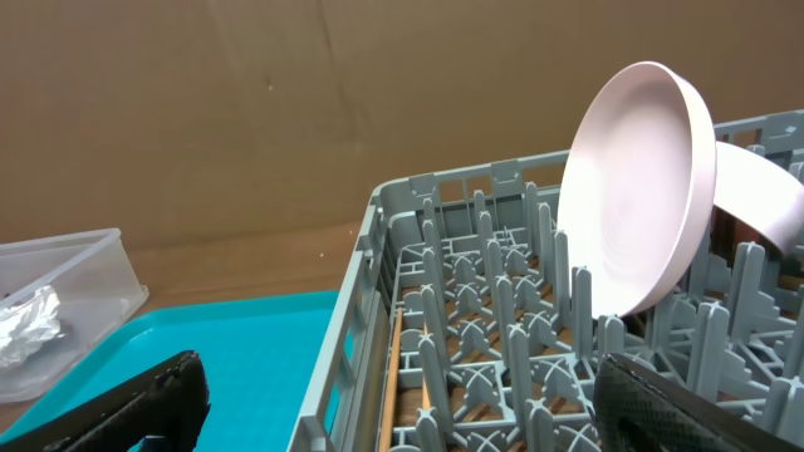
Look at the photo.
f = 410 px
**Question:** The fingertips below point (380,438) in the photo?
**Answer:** no

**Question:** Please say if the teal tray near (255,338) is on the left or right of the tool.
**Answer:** left

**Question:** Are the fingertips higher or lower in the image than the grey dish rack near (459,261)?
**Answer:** lower

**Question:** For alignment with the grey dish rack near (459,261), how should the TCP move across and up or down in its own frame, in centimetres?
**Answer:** right: 5.5 centimetres / down: 11.8 centimetres

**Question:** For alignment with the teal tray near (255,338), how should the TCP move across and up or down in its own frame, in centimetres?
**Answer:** left: 12.6 centimetres / down: 16.6 centimetres

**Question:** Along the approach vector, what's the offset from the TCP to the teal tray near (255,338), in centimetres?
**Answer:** approximately 20.8 centimetres

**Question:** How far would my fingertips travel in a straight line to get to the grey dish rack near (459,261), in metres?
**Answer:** approximately 0.291 metres

